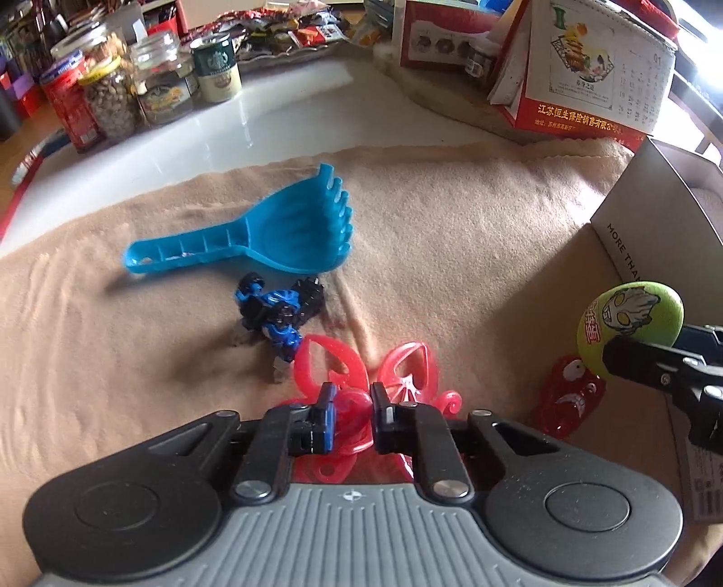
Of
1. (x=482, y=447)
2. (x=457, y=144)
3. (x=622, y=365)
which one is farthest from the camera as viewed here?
(x=457, y=144)

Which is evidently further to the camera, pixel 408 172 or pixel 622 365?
pixel 408 172

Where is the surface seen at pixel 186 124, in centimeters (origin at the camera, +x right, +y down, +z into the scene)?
(-21.7, -24.4, 34.9)

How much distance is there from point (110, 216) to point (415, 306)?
12.52 inches

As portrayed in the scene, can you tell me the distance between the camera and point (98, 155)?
338mm

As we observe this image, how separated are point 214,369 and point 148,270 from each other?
10.4 cm

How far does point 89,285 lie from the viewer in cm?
23.9

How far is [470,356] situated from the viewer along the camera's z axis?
0.216 metres

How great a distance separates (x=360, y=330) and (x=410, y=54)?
1.157 ft

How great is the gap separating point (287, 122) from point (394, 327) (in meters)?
0.276

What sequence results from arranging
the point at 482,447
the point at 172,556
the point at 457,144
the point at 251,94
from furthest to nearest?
1. the point at 251,94
2. the point at 457,144
3. the point at 482,447
4. the point at 172,556

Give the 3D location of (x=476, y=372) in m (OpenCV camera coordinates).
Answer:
(0.082, 0.040, 0.211)

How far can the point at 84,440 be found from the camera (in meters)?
0.181

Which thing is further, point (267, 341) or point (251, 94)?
point (251, 94)

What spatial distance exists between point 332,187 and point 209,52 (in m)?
0.286

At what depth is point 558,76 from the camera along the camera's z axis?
0.711 feet

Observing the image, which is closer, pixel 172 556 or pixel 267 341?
pixel 172 556

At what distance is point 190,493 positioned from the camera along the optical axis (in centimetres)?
5.5

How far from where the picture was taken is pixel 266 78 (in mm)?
396

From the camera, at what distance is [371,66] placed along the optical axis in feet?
1.352

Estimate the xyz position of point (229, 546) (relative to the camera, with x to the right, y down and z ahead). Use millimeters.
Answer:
(-21, 39, 44)

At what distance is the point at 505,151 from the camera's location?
0.314m

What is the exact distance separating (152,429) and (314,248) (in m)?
0.175
